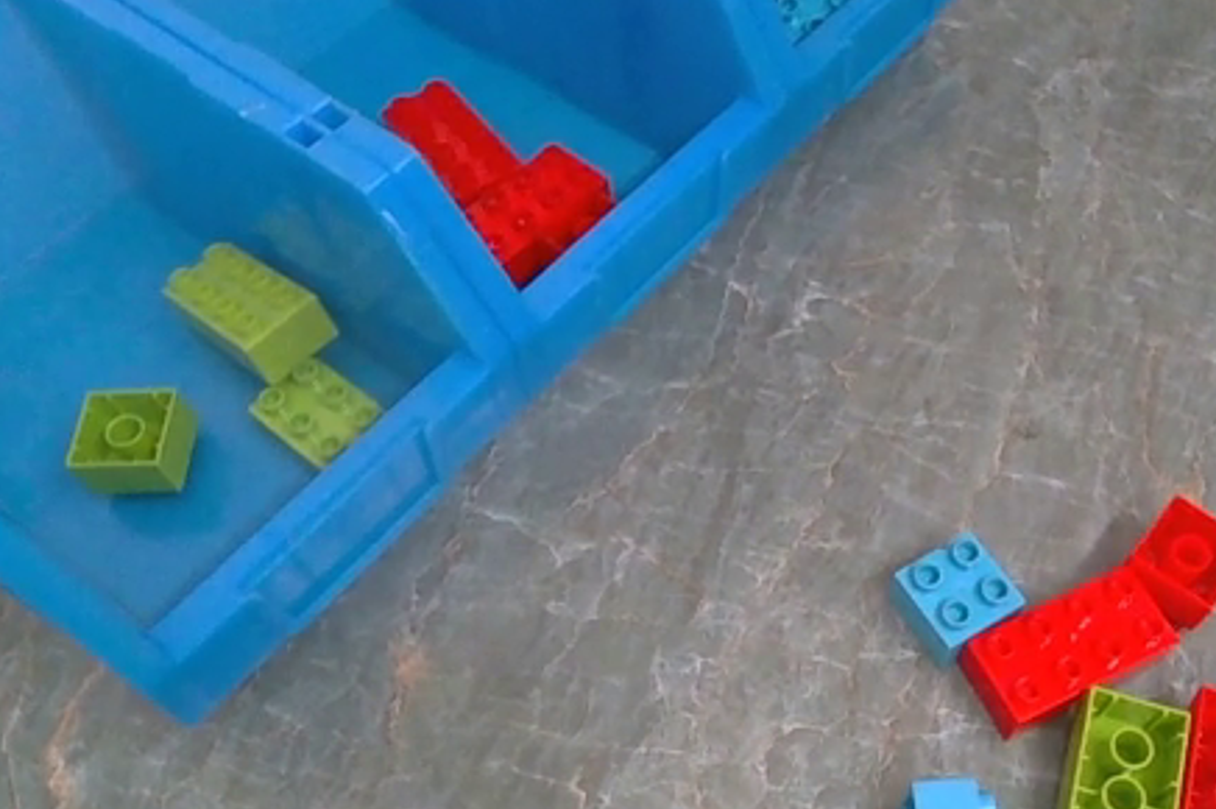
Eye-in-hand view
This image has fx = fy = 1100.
Question: To correct an aim that landed on the small red lego at (1189, 556) when the green brick at (249, 308) was the target, which way in the image should it move, left or right?
Answer: Left

Question: If the yellow-green lego at (138, 433) and the small red lego at (1189, 556) traded places in a tray, with the yellow-green lego at (138, 433) moving to where the small red lego at (1189, 556) is, which way in the image would the yellow-green lego at (138, 433) move, left or right?
Answer: Right

Question: To set a cup down as far from the blue bin at (149, 68) as possible, which side of the image should it go on, right or left?
Answer: Right

Question: Would a person facing the camera need to reach to their left to get the blue bin at (149, 68)?
Answer: No

Question: A scanner reads this picture one horizontal line at a time, beginning with the top line. Which of the small red lego at (1189, 556) or the yellow-green lego at (138, 433) does it reach first?
Answer: The yellow-green lego

